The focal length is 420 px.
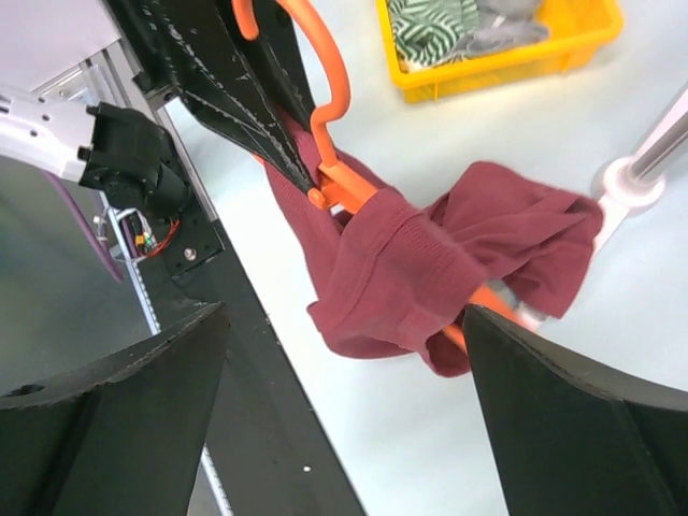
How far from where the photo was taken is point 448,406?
413mm

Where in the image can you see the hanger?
(334, 82)

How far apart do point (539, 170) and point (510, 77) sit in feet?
0.389

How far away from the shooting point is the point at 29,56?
597 millimetres

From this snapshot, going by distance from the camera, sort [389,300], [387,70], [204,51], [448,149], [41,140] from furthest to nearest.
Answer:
[387,70], [448,149], [41,140], [389,300], [204,51]

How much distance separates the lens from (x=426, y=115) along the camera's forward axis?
20.05 inches

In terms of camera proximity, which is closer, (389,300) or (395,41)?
(389,300)

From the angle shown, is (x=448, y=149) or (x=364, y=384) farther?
(x=448, y=149)

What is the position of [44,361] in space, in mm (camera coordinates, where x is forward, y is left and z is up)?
(509, 372, -124)

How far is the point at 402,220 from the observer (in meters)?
0.182

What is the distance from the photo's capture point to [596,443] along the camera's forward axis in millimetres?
70

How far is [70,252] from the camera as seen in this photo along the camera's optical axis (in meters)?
0.549

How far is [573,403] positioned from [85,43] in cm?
77.9

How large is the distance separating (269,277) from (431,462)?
25.9 cm

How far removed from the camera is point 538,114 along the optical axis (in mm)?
483

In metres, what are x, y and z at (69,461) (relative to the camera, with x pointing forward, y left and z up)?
(0.065, 0.044, -0.031)

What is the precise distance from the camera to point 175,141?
566mm

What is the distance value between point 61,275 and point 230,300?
0.800ft
